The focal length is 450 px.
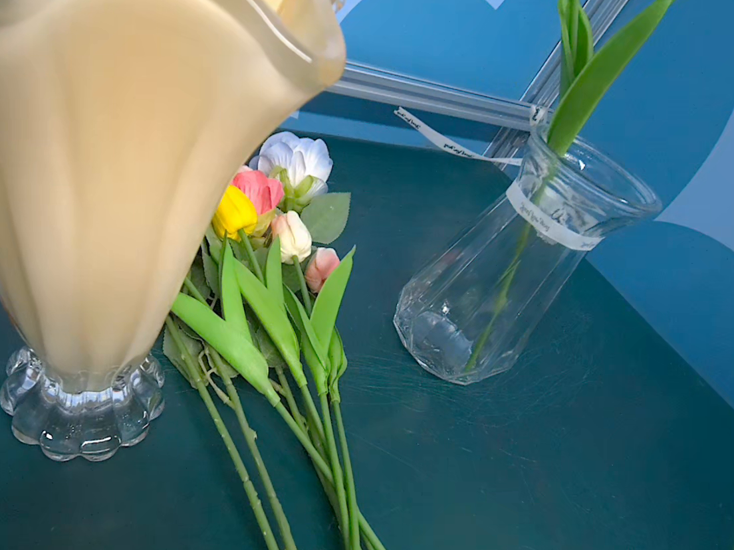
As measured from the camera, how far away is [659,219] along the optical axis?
2.329 ft

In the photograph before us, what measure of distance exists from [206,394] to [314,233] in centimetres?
16.8

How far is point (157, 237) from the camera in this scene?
0.135 metres

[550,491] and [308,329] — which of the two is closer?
[308,329]

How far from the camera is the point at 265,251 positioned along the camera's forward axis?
326 mm

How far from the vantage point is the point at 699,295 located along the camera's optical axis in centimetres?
67.1

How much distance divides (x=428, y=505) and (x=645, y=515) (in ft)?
0.681

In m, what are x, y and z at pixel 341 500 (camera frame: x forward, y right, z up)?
(0.259, -0.016, -0.126)

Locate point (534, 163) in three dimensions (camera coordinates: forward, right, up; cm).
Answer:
(32.3, 10.3, 6.5)

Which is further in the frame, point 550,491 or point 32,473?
point 550,491

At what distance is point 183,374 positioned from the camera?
27.0 cm

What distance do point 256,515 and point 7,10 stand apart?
0.235 m

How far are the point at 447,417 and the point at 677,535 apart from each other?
0.211m

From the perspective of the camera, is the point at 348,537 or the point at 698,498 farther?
the point at 698,498

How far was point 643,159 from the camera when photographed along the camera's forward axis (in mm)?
726

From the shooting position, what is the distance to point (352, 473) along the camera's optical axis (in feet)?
0.901

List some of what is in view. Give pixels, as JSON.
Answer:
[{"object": "short clear glass vase", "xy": [524, 272]}]

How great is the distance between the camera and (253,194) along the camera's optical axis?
0.327m
